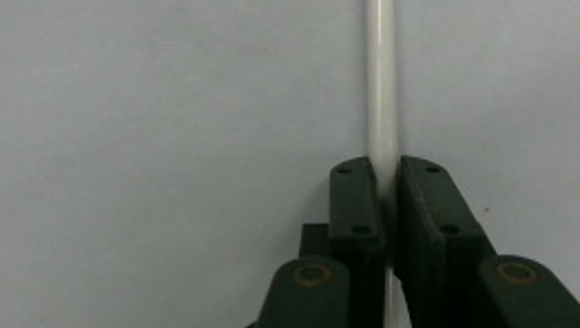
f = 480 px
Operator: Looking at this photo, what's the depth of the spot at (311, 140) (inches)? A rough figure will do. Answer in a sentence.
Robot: The z-distance from the camera to the spot at (311, 140) is 4 inches.
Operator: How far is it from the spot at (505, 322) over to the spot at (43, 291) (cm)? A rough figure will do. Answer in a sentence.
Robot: The segment joining the spot at (505, 322) and the spot at (43, 291) has a length of 10 centimetres.
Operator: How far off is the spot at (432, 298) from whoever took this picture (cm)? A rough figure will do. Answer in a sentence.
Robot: Seen from the camera, the spot at (432, 298) lies at a depth of 7 centimetres.
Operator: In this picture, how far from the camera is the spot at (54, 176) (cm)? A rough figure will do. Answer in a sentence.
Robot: From the viewpoint of this photo, the spot at (54, 176) is 11 centimetres away.
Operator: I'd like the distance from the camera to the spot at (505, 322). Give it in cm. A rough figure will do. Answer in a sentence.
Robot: The spot at (505, 322) appears at a camera distance of 6 centimetres.
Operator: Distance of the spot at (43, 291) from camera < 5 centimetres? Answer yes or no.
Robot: No.
